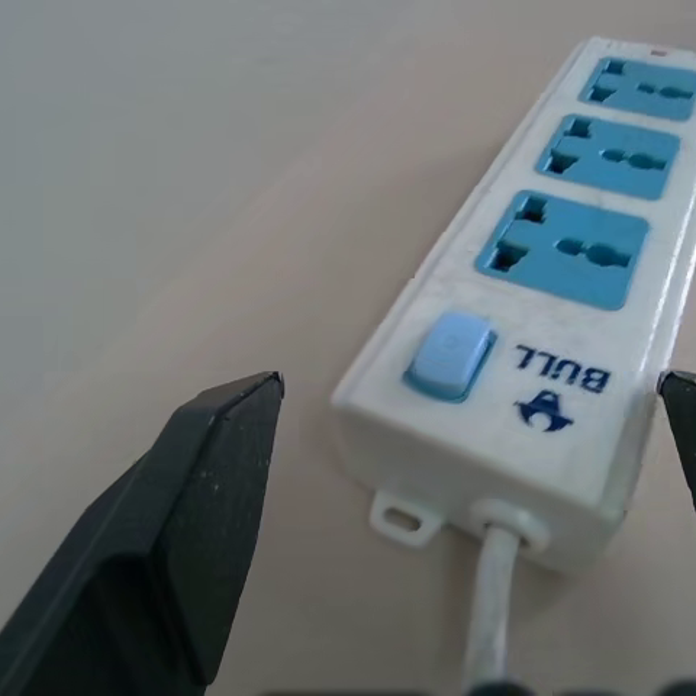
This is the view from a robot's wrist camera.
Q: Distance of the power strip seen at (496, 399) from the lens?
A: About 10.6cm.
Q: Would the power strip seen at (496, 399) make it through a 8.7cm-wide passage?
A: Yes.
